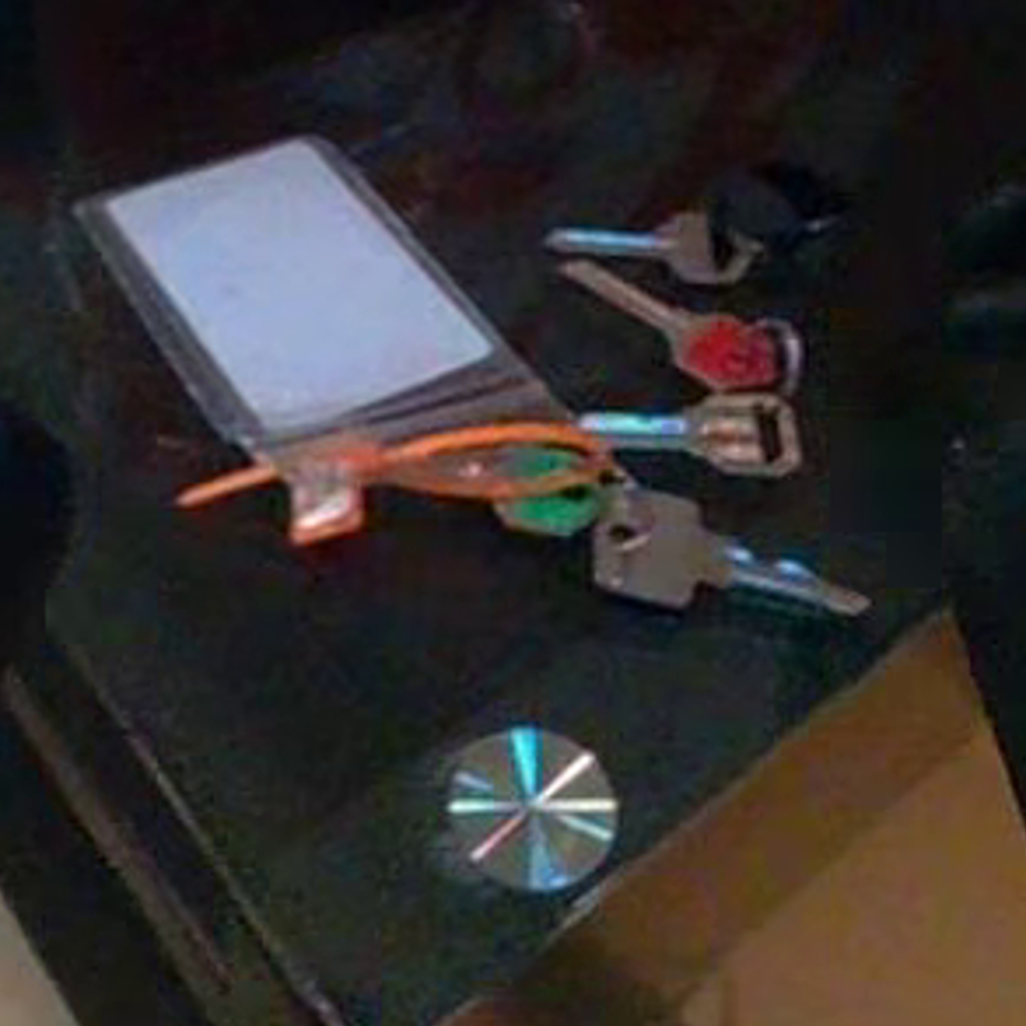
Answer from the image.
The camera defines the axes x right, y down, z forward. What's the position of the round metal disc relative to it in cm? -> (2.7, 8.2, 26.5)
